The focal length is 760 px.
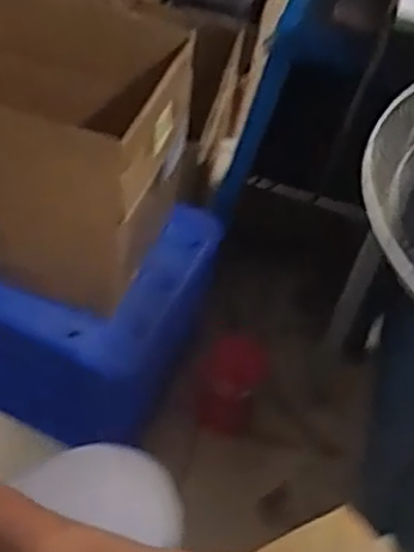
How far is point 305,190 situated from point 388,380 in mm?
552

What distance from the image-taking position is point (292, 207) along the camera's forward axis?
75.85 inches

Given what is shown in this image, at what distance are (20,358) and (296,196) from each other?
36.24 inches

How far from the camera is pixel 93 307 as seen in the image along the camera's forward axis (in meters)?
1.23

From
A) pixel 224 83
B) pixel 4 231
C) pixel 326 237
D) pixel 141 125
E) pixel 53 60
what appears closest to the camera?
pixel 141 125

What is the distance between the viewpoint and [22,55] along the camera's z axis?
1265 millimetres

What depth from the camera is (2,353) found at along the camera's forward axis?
1244 mm

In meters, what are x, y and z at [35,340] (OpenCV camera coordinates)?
(-0.281, 0.104, 1.222)

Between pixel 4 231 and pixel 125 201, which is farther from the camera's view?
pixel 4 231

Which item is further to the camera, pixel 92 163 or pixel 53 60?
pixel 53 60

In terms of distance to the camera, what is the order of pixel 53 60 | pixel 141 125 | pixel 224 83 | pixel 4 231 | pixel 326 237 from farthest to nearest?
pixel 326 237 → pixel 224 83 → pixel 53 60 → pixel 4 231 → pixel 141 125

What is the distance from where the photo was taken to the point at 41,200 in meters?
1.07

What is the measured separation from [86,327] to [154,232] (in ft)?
0.67

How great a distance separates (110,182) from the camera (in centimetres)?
101.6

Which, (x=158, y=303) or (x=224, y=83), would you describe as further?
(x=224, y=83)

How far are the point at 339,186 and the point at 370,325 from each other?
0.41 metres

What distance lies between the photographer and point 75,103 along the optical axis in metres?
1.30

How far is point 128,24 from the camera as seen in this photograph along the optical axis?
4.102 feet

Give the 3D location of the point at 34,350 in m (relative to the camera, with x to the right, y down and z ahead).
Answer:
(-0.285, 0.120, 1.230)

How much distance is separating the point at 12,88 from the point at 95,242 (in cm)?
35.5

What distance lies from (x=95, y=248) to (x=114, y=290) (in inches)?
3.81

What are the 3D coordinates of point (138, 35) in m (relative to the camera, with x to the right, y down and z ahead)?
(-0.116, -0.400, 1.251)

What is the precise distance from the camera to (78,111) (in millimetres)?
1277
